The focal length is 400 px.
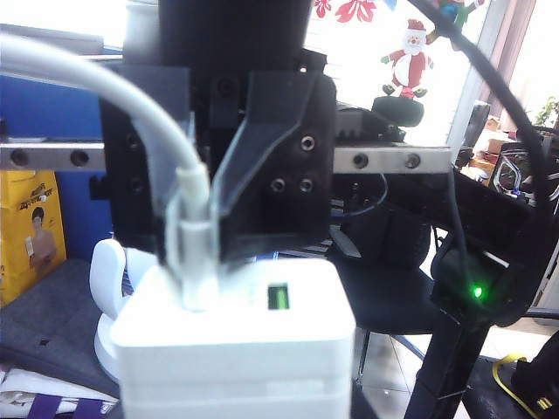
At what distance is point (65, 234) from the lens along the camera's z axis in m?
0.854

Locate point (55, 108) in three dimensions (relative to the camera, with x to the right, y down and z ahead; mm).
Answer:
(-445, -196, 766)

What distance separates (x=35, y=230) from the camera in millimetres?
741

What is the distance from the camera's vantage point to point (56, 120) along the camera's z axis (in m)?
0.772

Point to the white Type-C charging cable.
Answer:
[96,82]

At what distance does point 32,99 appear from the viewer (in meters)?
0.763

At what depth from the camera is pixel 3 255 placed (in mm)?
690

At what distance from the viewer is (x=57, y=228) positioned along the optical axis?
812mm

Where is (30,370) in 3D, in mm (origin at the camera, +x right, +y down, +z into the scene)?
(-398, 248, 615)

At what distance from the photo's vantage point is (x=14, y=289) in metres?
0.717

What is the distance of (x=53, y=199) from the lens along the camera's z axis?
78.2 cm
